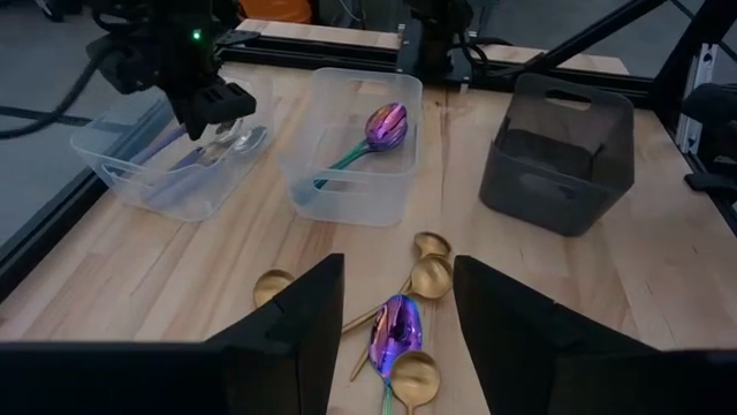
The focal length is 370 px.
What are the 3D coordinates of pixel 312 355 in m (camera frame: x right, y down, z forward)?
(-0.011, 0.027, 0.069)

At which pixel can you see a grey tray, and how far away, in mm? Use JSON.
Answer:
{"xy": [557, 150], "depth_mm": 520}

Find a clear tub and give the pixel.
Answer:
[150,161]

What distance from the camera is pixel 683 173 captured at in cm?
49.9

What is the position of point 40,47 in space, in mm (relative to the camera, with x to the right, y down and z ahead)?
(-2287, -1133, 2557)

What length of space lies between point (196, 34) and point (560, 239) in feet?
1.401

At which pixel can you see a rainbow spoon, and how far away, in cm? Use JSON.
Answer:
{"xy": [396, 329], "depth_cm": 31.0}

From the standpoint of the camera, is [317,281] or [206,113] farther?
[206,113]

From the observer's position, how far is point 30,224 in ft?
1.208

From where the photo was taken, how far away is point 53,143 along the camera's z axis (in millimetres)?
1863

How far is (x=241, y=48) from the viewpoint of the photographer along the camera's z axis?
656mm

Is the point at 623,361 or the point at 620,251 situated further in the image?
the point at 620,251

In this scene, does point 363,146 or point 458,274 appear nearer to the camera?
point 458,274

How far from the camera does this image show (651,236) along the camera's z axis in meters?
0.420

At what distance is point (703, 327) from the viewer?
34.6 cm

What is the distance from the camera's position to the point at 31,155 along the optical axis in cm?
179.3

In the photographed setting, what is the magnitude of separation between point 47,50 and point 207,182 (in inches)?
123.75

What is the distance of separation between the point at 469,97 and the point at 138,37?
0.463 meters

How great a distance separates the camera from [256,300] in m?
0.340

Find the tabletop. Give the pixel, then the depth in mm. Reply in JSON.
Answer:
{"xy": [576, 288], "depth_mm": 369}

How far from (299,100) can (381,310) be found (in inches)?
14.93
